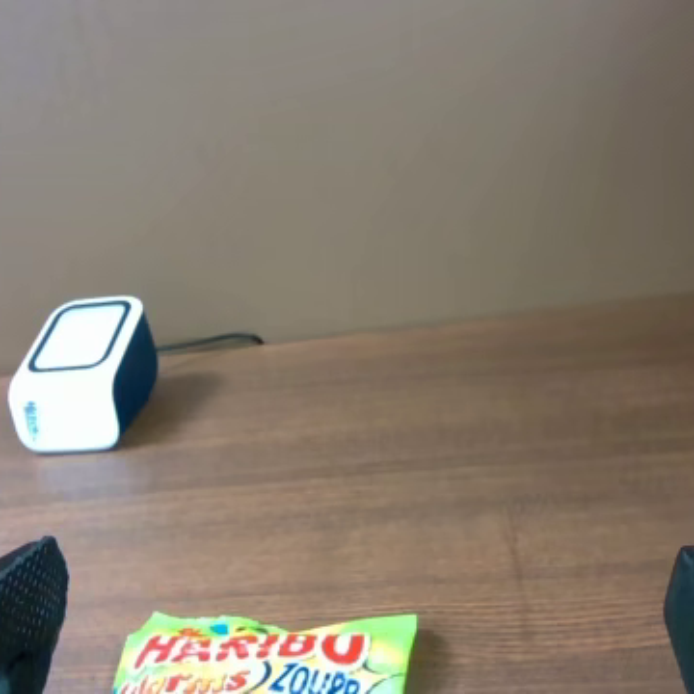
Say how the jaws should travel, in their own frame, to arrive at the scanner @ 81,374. Left 223 millimetres / down 150 millimetres / forward 356 millimetres.
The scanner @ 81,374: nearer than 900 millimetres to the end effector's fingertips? Yes.
